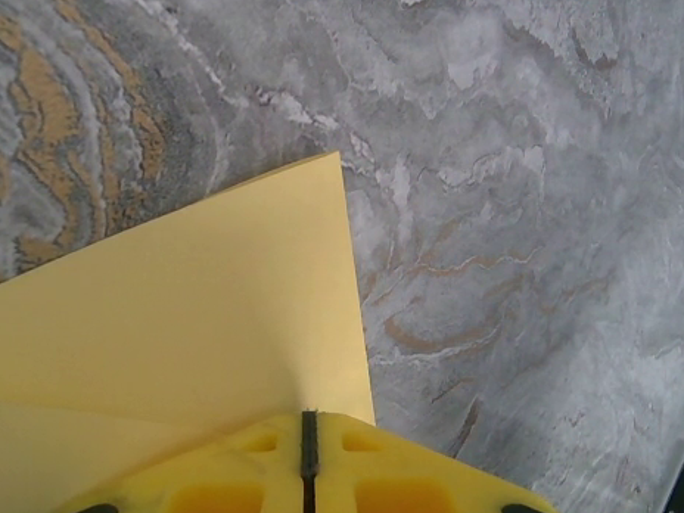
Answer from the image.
1. how far apart pixel x=64, y=360 and pixel x=639, y=269
[inches] Just the number.
9.6
2. how far apart pixel x=140, y=211 and pixel x=647, y=81
[inches] Just the number.
8.4
3. how far apart pixel x=260, y=235 and pixel x=444, y=316
[inches] Just the number.
2.5
4. whats closer to the camera pixel x=444, y=316 or pixel x=639, y=269
pixel x=444, y=316
